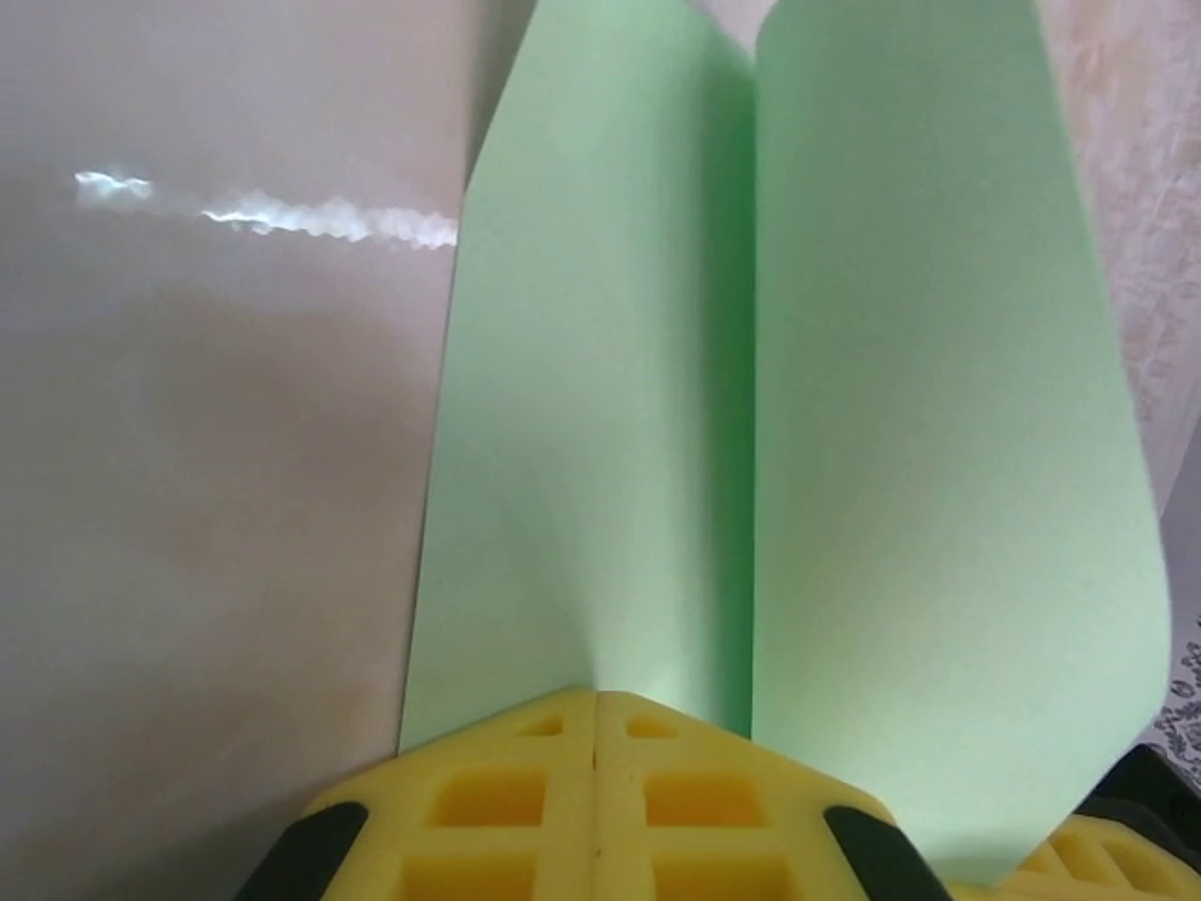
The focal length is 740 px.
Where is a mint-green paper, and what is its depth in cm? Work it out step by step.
Pixel: (924, 427)
Opposite edges: (445, 376), (1140, 457)
Apparent span = √((1140 - 445)² + (457 - 376)²) = 700 px
Physical span ≈ 6.8 cm
Distance from the camera = focal length × physical span / apparent span = 740 × 6.8 / 700 = 7.2 cm
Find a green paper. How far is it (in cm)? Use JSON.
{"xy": [961, 595], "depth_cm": 8.0}
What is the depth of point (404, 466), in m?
0.064
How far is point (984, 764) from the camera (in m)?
0.088
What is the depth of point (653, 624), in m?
0.097
